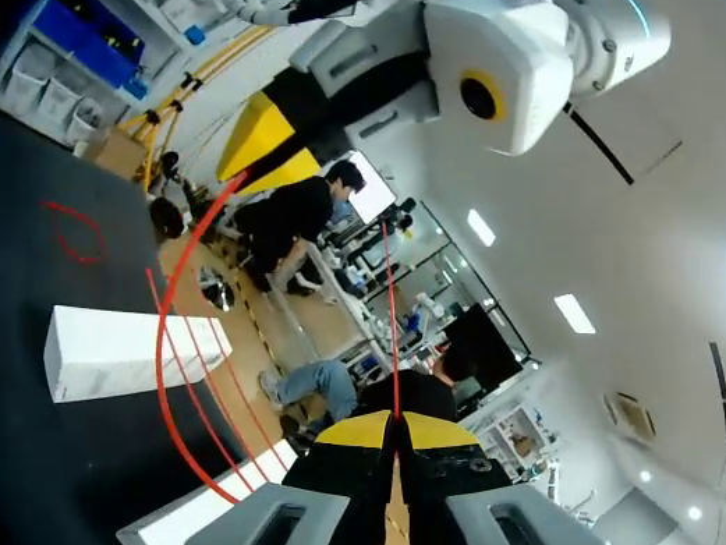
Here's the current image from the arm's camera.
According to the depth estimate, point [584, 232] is seven feet from the camera.
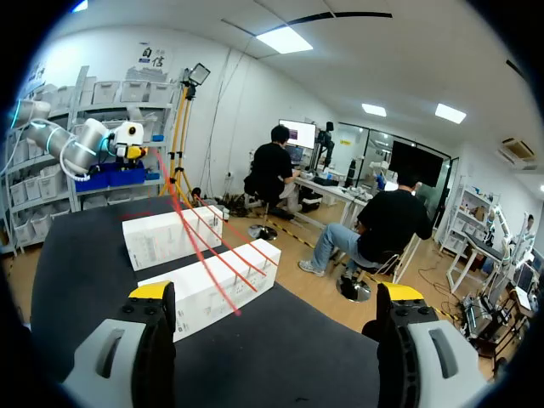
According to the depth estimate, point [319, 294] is five feet from the camera.
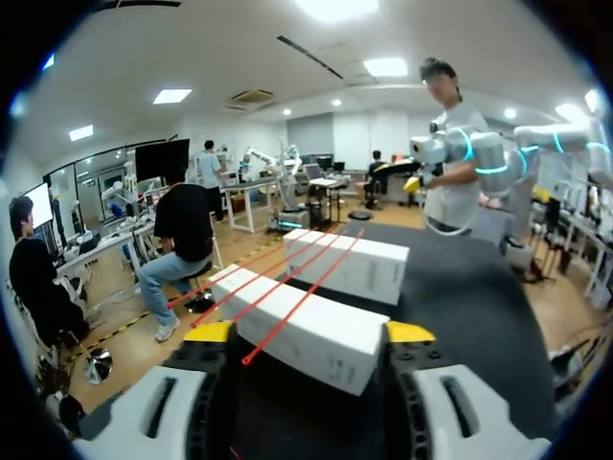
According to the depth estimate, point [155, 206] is five feet from the camera.
